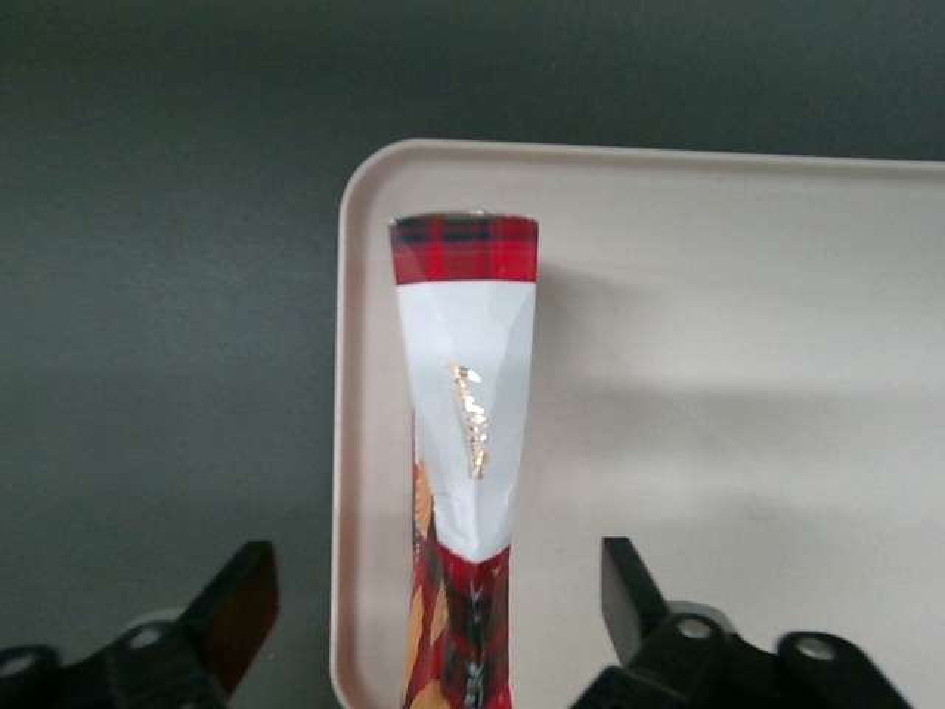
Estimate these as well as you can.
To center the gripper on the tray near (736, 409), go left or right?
Right, judging by the image.
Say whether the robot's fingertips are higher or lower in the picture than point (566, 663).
The robot's fingertips are higher in the picture.
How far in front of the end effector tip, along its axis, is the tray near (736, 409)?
The tray near (736, 409) is 95 millimetres ahead.
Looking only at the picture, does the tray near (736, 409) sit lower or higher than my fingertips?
The tray near (736, 409) is higher in the picture.
